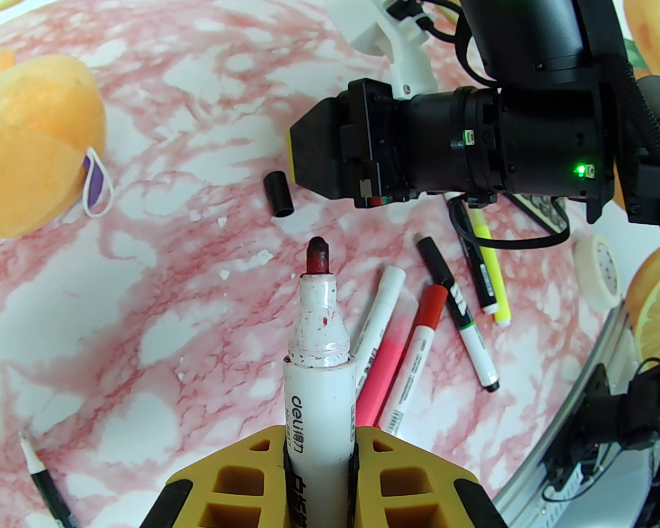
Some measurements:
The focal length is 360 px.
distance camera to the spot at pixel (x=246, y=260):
9.1 inches.
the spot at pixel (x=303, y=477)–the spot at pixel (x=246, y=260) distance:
7.0 inches.
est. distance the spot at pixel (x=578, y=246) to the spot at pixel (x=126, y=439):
22.1 inches.
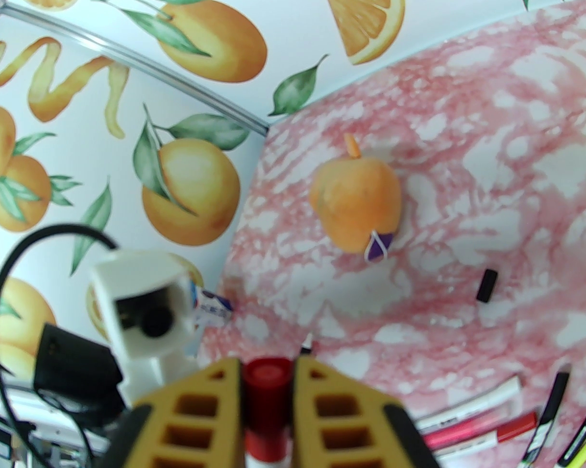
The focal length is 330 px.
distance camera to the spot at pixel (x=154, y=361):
5.6 inches.
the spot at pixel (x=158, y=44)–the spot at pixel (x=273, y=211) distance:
19.4 inches.
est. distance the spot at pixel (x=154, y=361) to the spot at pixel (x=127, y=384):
1.1 inches.
